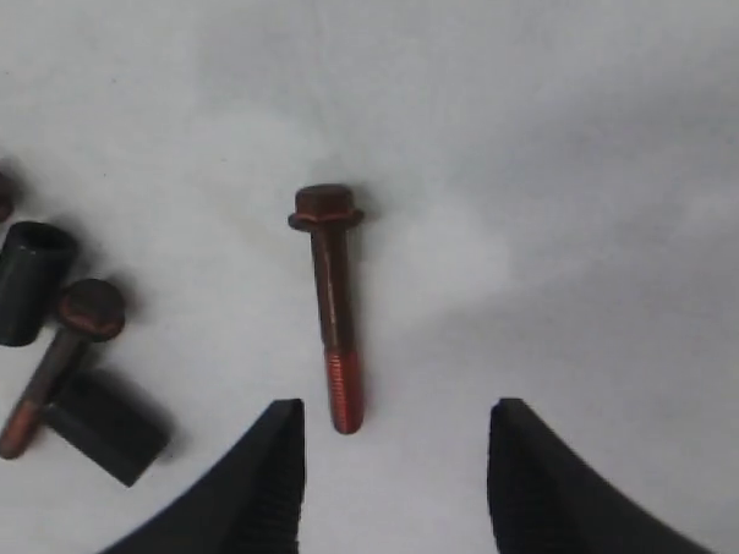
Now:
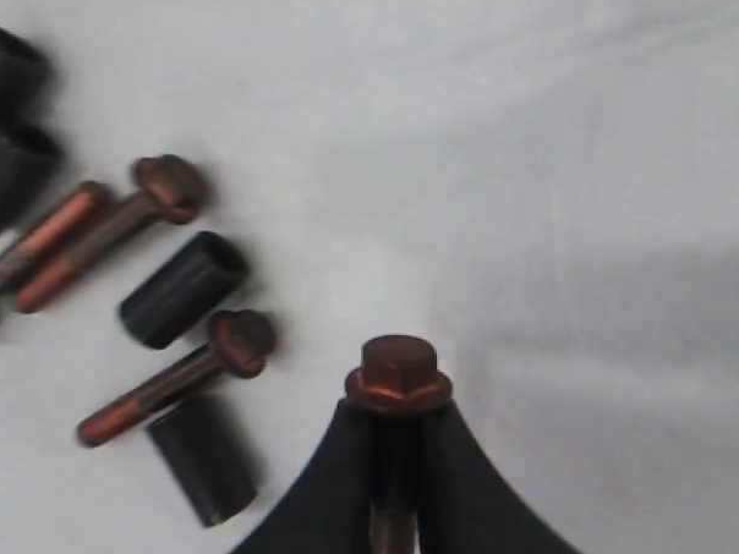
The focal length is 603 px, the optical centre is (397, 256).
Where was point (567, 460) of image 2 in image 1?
[415, 307]
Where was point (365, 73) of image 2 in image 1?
[99, 24]
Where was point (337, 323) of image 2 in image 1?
[175, 264]
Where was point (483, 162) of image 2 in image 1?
[238, 69]
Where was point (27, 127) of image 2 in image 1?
out of view
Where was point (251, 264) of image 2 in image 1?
[78, 236]
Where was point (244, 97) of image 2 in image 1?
[3, 86]
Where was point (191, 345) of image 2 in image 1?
[59, 332]
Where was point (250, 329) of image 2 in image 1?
[91, 297]
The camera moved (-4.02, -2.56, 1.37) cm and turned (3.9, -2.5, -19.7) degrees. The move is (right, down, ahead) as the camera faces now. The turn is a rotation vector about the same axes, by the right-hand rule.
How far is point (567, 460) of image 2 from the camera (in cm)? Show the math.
In image 1: (415, 307)
Lens distortion: small
With the camera's turn undone = (415, 307) rotated by (-3.9, 2.5, 19.7) degrees = (416, 356)
Parallax in x = 416 − 567 = -151 px
Pixels from centre = 416 − 397 = 19 px
Depth = (focal length × move right − pixels from centre × move ahead) / parallax = (603 × (-4.02) − 19 × 1.37) / (-151) = (-2424.06 − 26.03) / (-151) = -2450.09 / (-151) = 16.2 cm
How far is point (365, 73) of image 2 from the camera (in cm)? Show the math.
In image 1: (99, 24)
Lens distortion: small
With the camera's turn undone = (99, 24) rotated by (-3.9, 2.5, 19.7) degrees = (222, -5)
Parallax in x = 222 − 365 = -143 px
Pixels from centre = 222 − 397 = -175 px
Depth = (focal length × move right − pixels from centre × move ahead) / parallax = (603 × (-4.02) − (-175) × 1.37) / (-143) = (-2424.06 − (-239.75)) / (-143) = -2184.31 / (-143) = 15.3 cm
